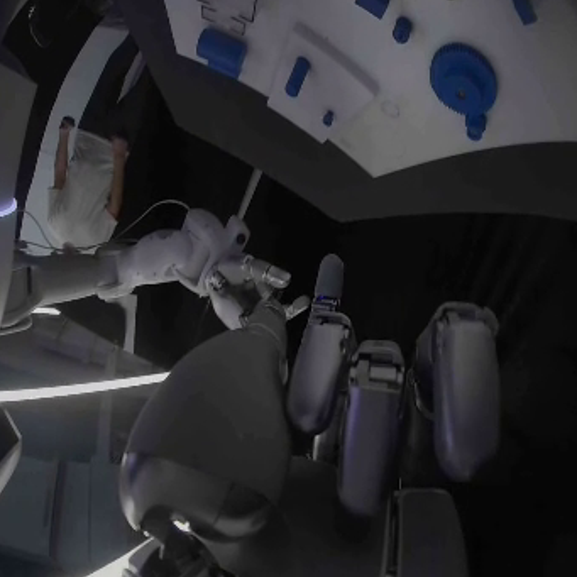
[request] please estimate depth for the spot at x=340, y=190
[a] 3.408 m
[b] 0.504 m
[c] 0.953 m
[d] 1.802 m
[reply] b
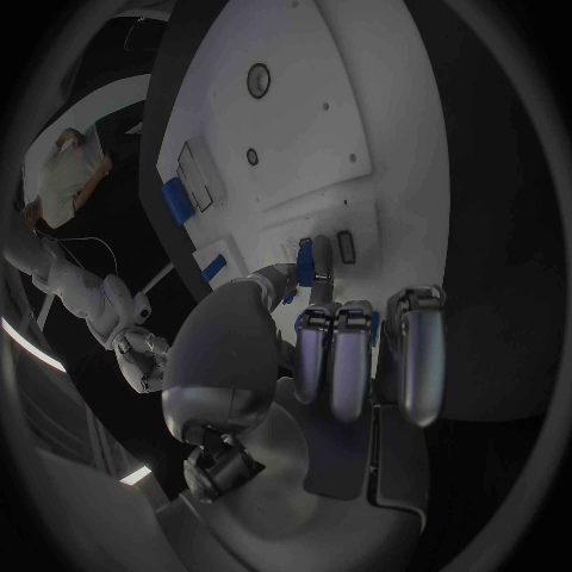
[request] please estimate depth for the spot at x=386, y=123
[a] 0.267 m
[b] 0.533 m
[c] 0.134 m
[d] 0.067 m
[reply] d
